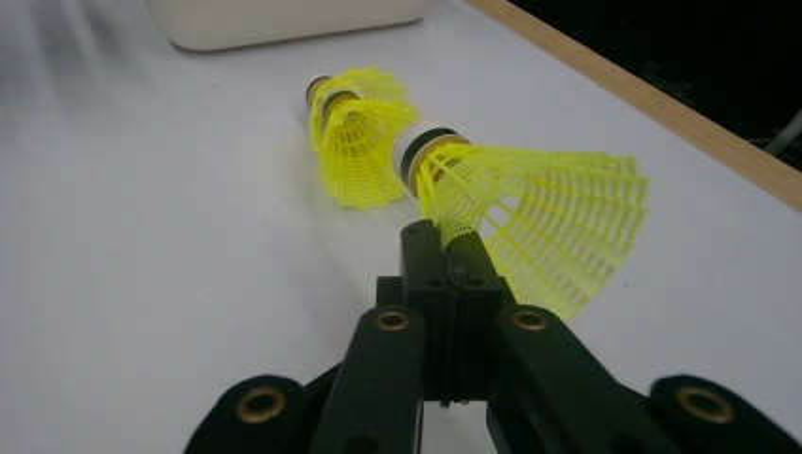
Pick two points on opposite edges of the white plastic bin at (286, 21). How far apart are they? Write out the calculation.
Physical size: about 19.9 cm
Edges: (159, 25), (394, 25)
Apparent size = 394 - 159 = 235 px
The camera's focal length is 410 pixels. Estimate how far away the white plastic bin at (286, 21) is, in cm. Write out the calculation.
Distance from the camera = focal length * physical size / apparent size = 410 * 19.9 / 235 = 34.7 cm
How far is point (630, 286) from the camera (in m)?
0.223
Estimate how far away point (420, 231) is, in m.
0.112
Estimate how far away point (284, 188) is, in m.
0.240
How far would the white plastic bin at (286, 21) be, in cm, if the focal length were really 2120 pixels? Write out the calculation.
Distance from the camera = focal length * physical size / apparent size = 2120 * 19.9 / 235 = 179.5 cm
